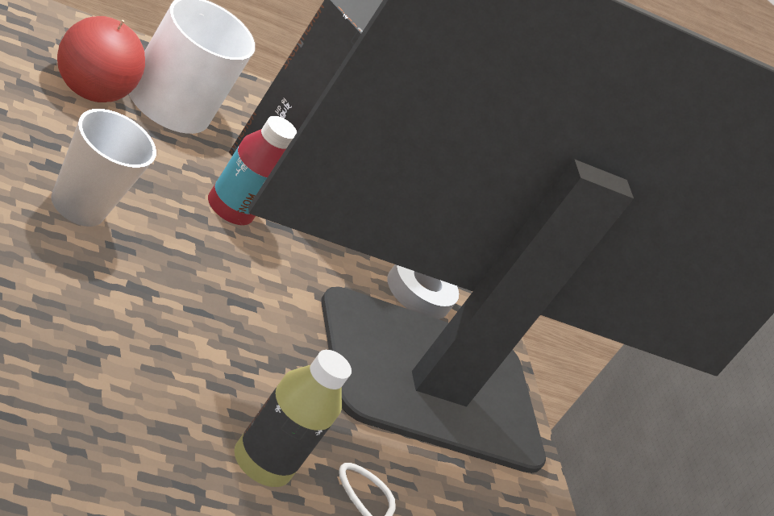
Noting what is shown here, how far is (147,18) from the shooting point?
10.420 feet

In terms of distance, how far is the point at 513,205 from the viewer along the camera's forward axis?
5.187ft

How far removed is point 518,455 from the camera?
5.539 feet

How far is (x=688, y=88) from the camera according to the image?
1.522 m

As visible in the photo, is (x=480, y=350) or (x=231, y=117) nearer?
(x=480, y=350)

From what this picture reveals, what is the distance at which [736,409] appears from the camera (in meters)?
2.104

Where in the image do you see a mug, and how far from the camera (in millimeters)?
[189,69], 1754 millimeters

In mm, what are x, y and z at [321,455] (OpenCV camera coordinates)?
(-55, 166, 1558)

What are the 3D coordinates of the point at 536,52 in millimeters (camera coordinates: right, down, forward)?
(119, -164, 1477)

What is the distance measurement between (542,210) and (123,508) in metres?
0.441

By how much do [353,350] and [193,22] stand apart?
1.257ft

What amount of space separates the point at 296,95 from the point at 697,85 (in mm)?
413

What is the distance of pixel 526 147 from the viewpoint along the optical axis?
154.1cm

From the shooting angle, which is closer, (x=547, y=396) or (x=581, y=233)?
(x=581, y=233)

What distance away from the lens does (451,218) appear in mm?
1582

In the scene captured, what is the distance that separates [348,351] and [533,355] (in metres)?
1.405

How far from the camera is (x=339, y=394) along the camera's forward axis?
1.460 meters

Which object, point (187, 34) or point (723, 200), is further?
point (187, 34)
